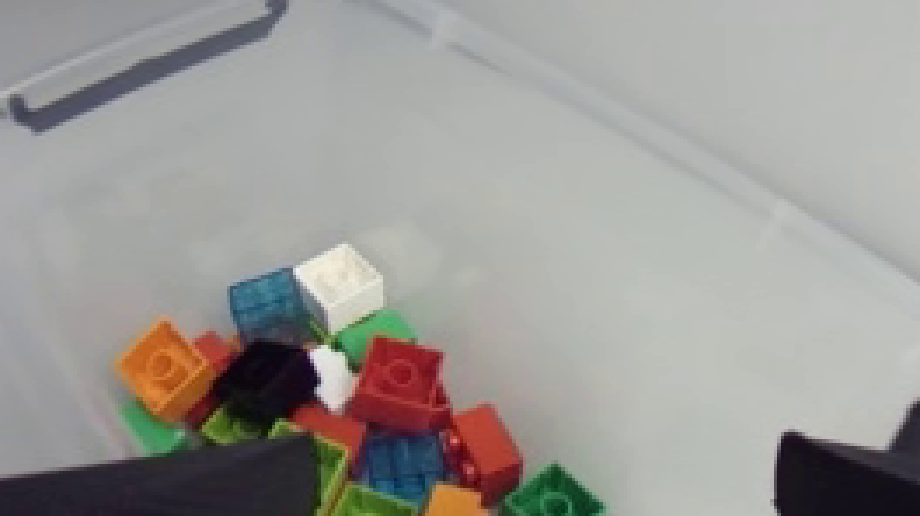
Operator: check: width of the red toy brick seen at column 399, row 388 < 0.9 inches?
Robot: no
